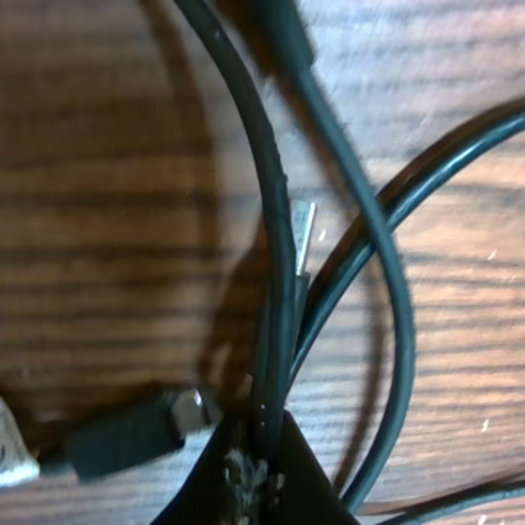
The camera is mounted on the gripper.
For the fingers to line up with the white label tag at [0, 461], the hand should shift 5 centimeters to the left.
